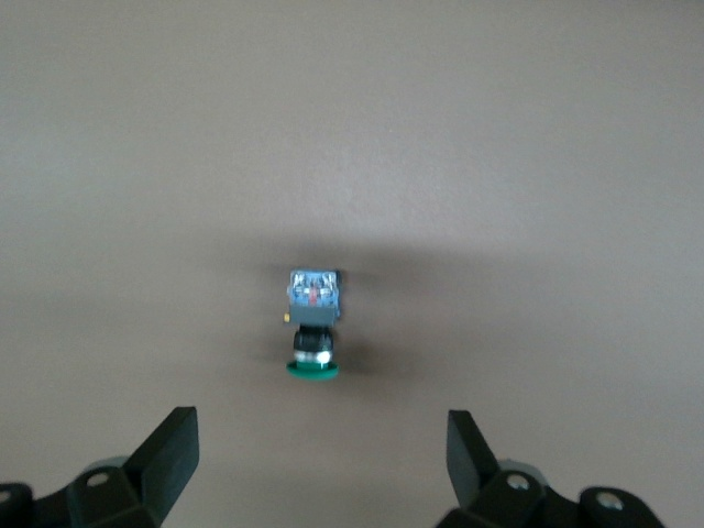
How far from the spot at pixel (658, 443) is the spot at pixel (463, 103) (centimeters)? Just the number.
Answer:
30.0
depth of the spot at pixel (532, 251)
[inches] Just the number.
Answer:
12.5
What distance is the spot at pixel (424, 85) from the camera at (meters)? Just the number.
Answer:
0.310
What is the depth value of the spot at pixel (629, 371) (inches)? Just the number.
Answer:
12.7
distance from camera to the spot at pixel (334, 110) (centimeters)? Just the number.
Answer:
31.6
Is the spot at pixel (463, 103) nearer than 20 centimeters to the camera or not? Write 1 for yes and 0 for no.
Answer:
0
